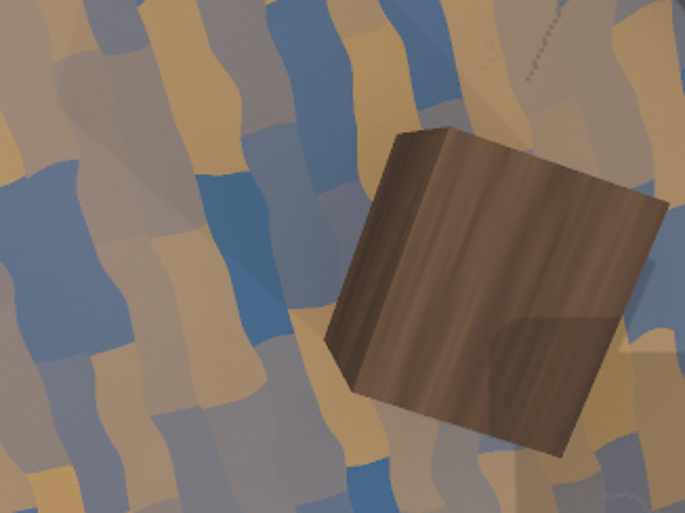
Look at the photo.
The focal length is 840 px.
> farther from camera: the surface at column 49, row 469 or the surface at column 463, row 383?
The surface at column 49, row 469
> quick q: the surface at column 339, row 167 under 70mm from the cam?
No
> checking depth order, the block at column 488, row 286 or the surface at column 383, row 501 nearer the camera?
The block at column 488, row 286
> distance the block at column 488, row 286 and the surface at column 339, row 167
Approx. 40mm
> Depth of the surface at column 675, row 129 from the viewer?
Approx. 151mm
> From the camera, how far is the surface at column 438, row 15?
Approx. 143mm
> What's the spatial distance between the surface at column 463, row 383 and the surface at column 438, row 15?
Approx. 62mm
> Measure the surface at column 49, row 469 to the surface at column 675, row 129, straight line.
Approx. 123mm
